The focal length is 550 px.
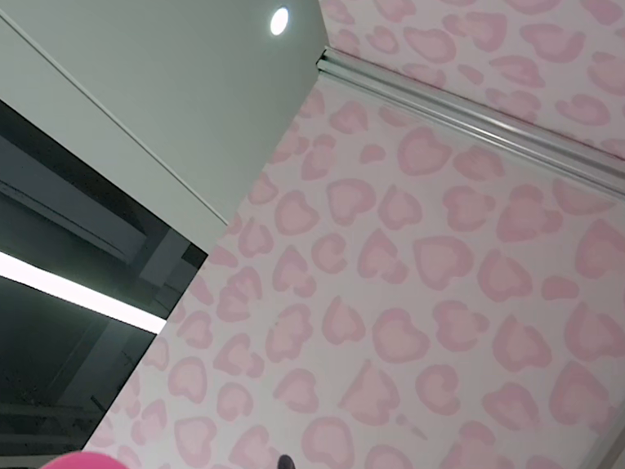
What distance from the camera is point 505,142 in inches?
33.73

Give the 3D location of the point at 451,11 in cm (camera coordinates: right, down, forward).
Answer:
(15.2, -25.1, 73.2)

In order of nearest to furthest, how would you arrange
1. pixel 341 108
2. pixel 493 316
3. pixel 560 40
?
pixel 560 40 → pixel 493 316 → pixel 341 108

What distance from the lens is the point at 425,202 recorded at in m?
0.881

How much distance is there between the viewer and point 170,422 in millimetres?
866

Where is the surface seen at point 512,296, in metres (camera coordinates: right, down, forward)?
(0.237, 0.072, 0.824)

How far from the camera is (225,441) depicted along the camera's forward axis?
33.22 inches

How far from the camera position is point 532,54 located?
727 mm

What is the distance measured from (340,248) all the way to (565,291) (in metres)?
0.275

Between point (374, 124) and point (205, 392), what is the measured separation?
0.478m

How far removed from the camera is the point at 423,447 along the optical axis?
0.793 meters

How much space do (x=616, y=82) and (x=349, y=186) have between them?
0.342 meters

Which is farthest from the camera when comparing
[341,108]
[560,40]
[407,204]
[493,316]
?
[341,108]

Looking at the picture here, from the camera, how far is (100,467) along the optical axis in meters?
0.152

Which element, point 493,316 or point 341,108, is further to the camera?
point 341,108

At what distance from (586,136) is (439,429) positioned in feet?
1.269

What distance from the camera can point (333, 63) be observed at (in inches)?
37.22

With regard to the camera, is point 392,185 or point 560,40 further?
point 392,185

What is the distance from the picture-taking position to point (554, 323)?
80.6cm

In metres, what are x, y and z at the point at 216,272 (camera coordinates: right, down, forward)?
(-0.165, 0.060, 0.924)

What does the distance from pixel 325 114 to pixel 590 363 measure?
0.470 m

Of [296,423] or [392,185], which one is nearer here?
[296,423]

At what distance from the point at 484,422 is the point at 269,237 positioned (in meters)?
0.369
